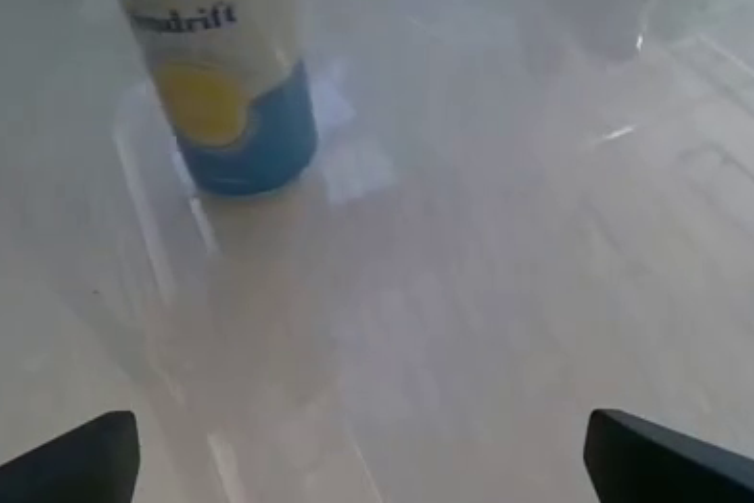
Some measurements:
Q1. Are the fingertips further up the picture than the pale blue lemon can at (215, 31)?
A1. Nope.

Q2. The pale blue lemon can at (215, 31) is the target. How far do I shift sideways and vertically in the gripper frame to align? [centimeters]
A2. It's 4.5 cm to the left and 7.8 cm up in the gripper's frame.

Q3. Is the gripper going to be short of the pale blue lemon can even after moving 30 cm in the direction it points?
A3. Nope

